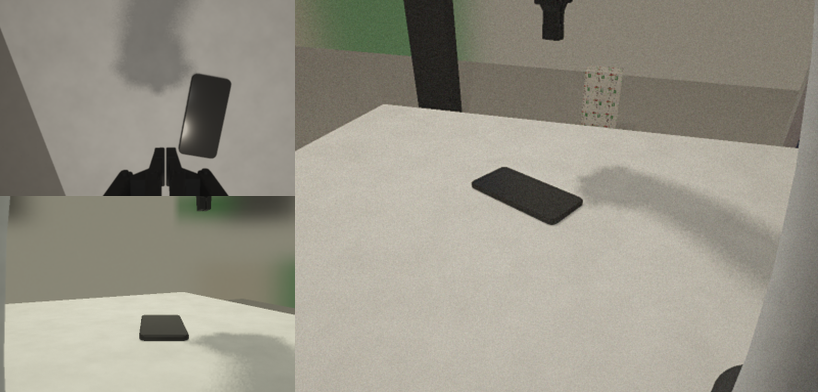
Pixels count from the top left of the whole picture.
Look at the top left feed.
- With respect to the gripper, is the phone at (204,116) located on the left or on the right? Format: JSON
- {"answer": "right"}
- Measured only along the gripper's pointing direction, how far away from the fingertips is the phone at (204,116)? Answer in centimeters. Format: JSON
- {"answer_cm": 18.2}
